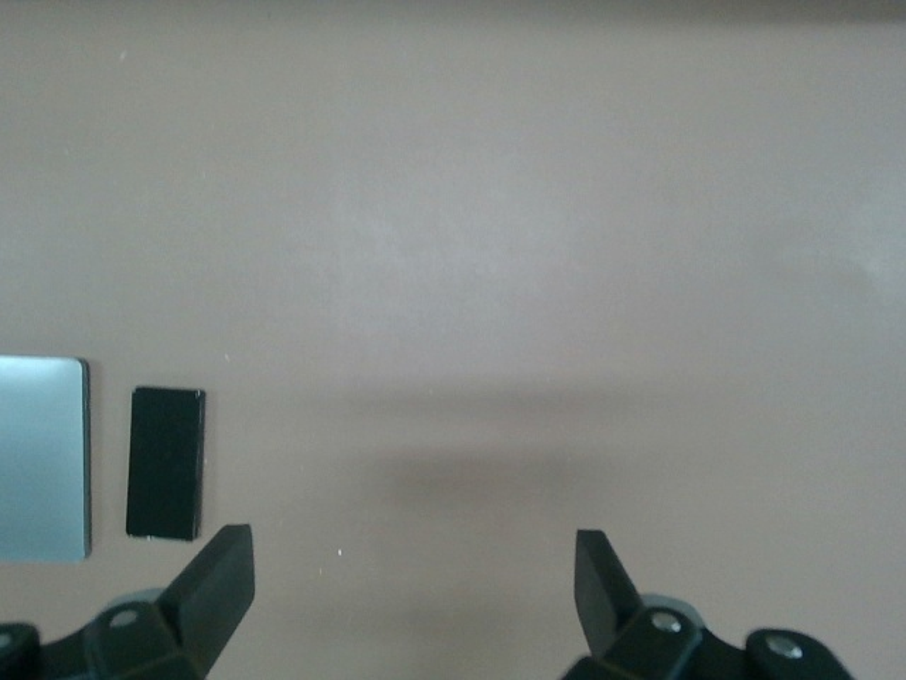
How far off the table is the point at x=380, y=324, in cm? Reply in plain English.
Relative to the table, the height of the point at x=380, y=324 is 0.0 cm.
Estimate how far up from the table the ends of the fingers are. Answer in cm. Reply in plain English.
The fingertips are 39.9 cm off the table.
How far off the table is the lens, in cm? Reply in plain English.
The camera is 55.9 cm above the table.
